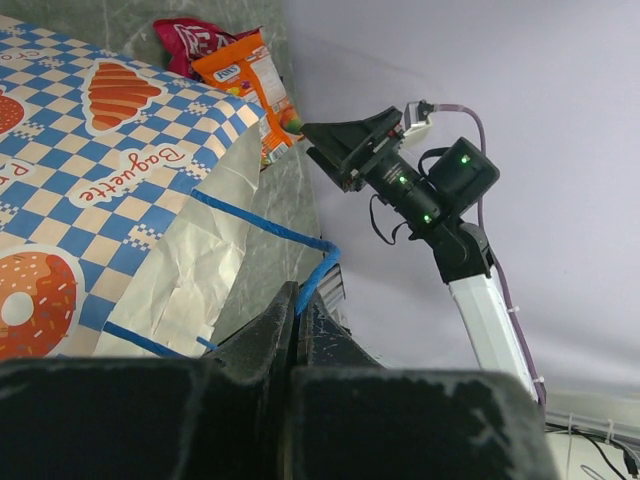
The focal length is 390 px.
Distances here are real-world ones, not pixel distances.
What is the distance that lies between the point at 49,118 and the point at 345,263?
2.518 ft

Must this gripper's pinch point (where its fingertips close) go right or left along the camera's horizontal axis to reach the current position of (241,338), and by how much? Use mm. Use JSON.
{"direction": "left", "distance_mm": 19}

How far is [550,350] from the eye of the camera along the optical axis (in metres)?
0.799

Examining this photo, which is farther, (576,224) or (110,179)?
(576,224)

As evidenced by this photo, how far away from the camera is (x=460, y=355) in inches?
34.93

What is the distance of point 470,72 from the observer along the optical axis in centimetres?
67.1

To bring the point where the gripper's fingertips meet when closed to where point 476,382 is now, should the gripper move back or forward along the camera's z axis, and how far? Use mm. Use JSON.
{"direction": "back", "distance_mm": 115}

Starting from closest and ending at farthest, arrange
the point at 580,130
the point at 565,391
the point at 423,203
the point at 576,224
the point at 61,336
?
the point at 61,336 < the point at 423,203 < the point at 580,130 < the point at 576,224 < the point at 565,391

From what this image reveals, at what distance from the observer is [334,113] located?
821 mm

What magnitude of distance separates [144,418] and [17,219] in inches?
6.92

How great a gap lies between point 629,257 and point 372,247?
1.537 ft

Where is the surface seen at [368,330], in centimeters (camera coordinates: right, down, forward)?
(12.4, 21.9, 97.9)

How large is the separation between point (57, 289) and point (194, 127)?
0.108 m

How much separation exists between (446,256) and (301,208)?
0.389 meters

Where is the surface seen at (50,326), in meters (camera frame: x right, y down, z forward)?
(-0.103, 0.032, 0.149)

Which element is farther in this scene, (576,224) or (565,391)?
(565,391)

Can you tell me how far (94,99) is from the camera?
21.8 cm

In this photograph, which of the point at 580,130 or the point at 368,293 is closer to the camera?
the point at 580,130

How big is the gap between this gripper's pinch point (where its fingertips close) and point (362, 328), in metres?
0.865

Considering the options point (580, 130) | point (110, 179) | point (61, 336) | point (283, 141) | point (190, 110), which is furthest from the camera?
point (580, 130)

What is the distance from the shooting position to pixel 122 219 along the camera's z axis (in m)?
0.172

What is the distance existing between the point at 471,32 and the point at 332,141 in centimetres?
35.9

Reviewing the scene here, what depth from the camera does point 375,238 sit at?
0.873m

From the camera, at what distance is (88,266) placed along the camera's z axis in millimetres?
159

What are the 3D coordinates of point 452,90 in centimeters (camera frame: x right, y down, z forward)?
(23.8, -27.2, 69.5)

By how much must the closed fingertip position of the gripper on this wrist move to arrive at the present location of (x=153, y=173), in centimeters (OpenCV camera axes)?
(-8.2, -5.3, 4.1)

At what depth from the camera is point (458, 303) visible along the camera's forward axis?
496 millimetres
